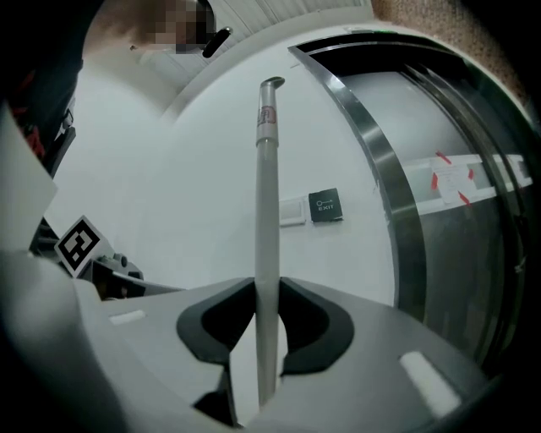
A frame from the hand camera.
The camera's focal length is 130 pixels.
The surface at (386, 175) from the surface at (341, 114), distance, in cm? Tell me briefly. Around 32.1 centimetres.
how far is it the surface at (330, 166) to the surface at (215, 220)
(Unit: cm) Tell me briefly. Estimated: 50.1 centimetres.
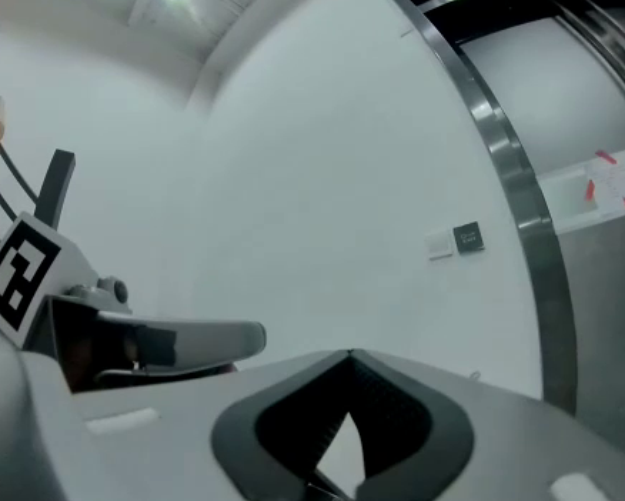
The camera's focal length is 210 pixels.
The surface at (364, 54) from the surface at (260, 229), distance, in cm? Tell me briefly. Around 125.1 centimetres.
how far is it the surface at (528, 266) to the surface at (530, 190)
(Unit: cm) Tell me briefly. Estimated: 22.9 centimetres.
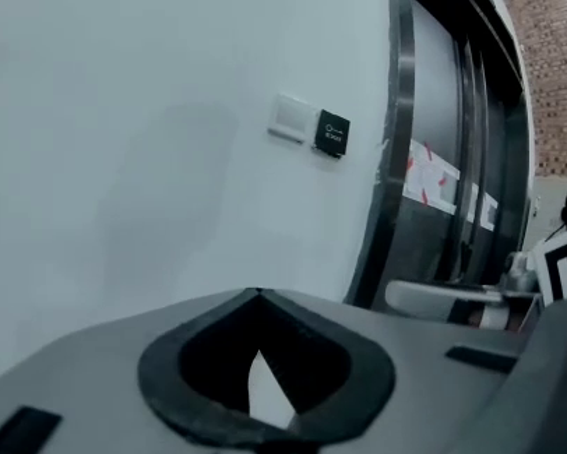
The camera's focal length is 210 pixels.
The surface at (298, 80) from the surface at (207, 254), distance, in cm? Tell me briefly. Around 41.9 centimetres.
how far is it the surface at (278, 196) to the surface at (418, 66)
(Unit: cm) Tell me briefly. Estimated: 100.6 centimetres.
